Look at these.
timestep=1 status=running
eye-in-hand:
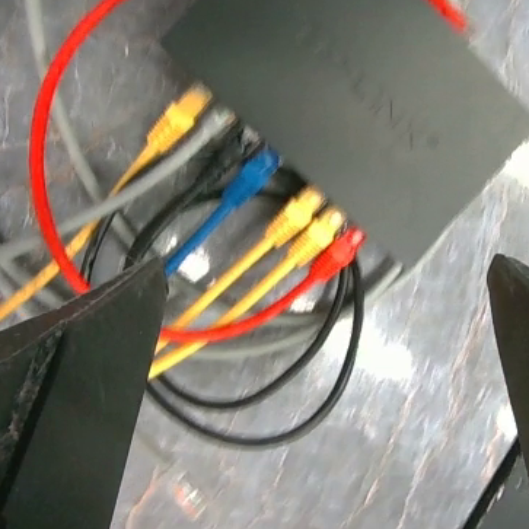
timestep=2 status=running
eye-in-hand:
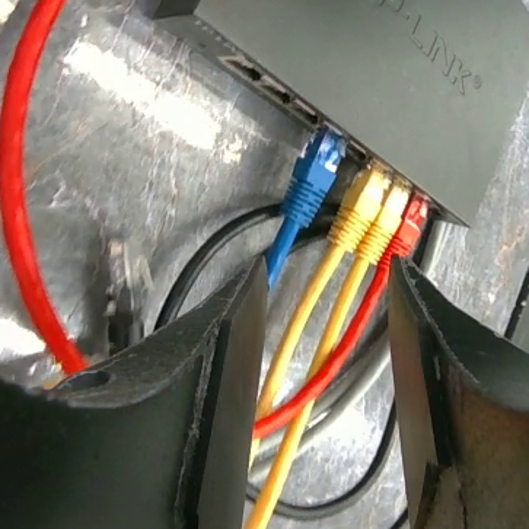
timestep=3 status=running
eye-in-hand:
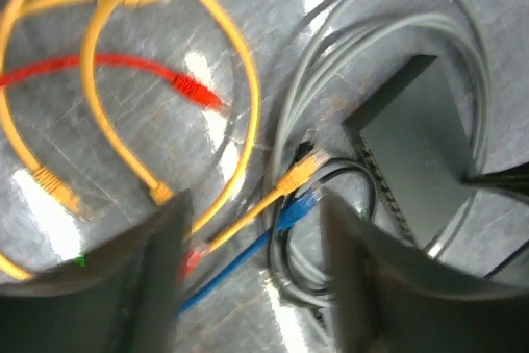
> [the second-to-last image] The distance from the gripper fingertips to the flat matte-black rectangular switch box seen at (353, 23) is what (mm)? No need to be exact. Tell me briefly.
About 87 mm.
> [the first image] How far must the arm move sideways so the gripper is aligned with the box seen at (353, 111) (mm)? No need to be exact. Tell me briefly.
Just about 12 mm to the right.
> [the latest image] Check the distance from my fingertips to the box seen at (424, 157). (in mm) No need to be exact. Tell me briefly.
Close to 260 mm.
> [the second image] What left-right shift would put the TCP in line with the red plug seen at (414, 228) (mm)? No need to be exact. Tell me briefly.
Estimate: 37 mm to the right.
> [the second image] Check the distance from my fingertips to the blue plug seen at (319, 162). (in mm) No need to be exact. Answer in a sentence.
Distance is 59 mm.
